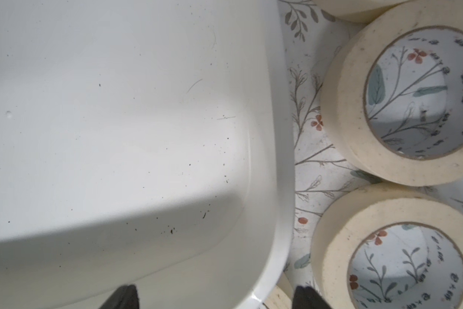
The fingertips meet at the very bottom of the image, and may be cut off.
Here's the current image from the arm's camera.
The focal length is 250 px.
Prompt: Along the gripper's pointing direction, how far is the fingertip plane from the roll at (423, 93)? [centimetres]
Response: Close to 13.9 centimeters.

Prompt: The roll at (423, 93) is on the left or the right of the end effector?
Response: For the roll at (423, 93), it's right.

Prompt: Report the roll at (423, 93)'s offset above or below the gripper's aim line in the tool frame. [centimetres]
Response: Offset is 4.1 centimeters up.

